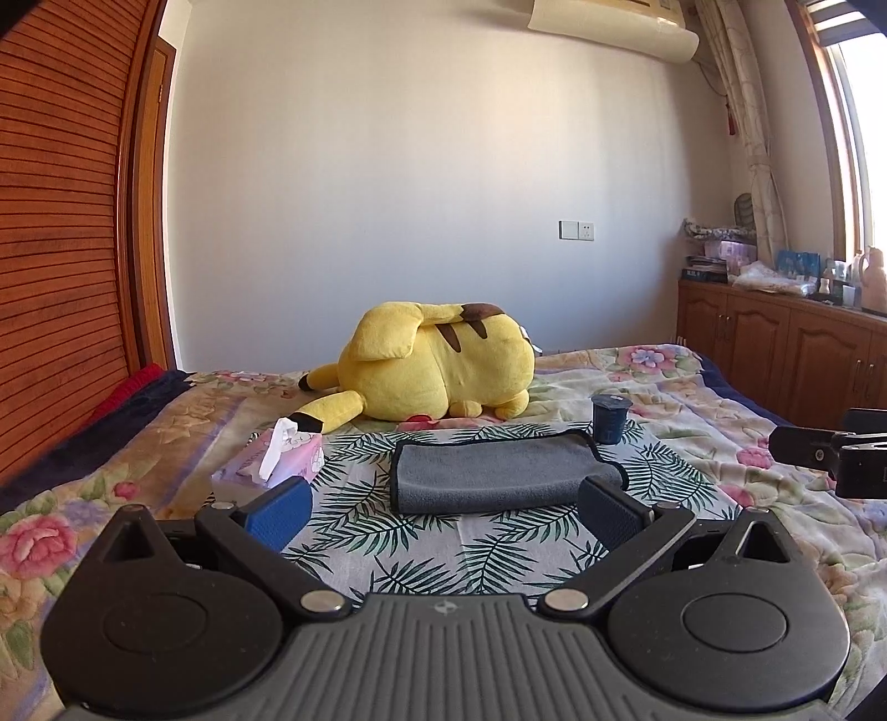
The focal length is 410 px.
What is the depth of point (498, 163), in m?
1.610
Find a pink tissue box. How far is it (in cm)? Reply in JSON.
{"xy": [278, 463], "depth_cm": 45.9}
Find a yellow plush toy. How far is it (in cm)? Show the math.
Location: (438, 366)
Edge pixels: (410, 302), (418, 418)
Apparent size = √((418 − 410)² + (418 − 302)²) = 116 px
True size ≈ 22.2 cm
Distance from the camera = focal length × true size ÷ apparent size = 410 × 22.2 ÷ 116 = 78.5 cm
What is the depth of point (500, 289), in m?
1.777
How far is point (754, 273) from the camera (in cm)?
133.4
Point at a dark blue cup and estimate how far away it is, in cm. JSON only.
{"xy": [610, 419], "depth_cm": 61.0}
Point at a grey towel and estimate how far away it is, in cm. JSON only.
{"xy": [494, 472], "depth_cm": 53.9}
